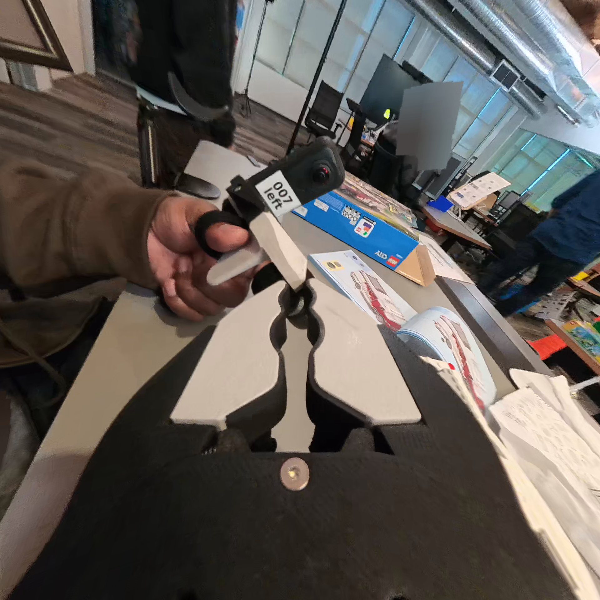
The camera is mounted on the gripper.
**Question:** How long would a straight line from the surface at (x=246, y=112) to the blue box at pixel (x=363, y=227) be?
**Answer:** 18.9 ft

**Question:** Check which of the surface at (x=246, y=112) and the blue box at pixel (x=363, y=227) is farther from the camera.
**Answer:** the surface at (x=246, y=112)

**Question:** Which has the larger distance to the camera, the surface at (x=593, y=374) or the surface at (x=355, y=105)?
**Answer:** the surface at (x=355, y=105)

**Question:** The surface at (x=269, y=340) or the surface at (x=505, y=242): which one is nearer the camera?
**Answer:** the surface at (x=269, y=340)

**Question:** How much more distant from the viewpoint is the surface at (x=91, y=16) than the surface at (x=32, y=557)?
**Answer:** 9.1 ft

